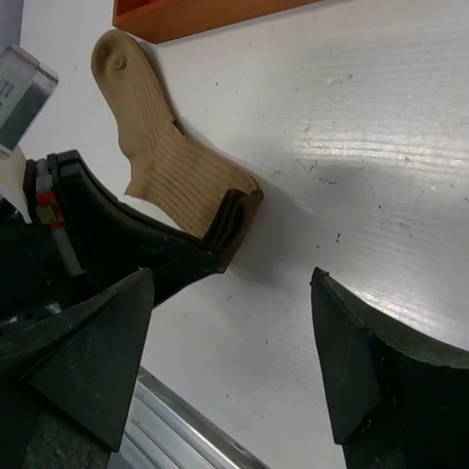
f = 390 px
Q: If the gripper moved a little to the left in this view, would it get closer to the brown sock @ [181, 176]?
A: yes
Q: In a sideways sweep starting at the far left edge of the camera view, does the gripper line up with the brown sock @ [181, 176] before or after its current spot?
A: before
